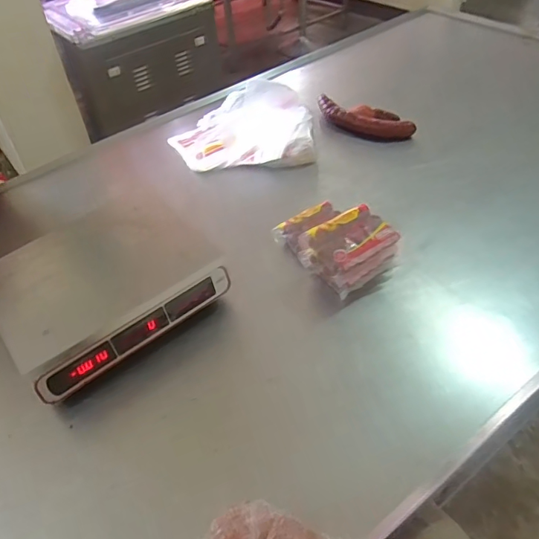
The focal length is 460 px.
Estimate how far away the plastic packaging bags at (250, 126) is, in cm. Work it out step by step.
Edges: (167, 140), (312, 130)
Real size ≈ 34.6 cm
Size in the image = √((312 − 167)² + (140 − 130)²) = 145 px
Distance = focal length × real size ÷ size in the image = 460 × 34.6 ÷ 145 = 109.8 cm
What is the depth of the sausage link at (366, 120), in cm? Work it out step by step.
Edges: (318, 104), (416, 131)
Real size ≈ 25.2 cm
Size in the image = √((416 − 318)² + (131 − 104)²) = 102 px
Distance = focal length × real size ÷ size in the image = 460 × 25.2 ÷ 102 = 113.6 cm
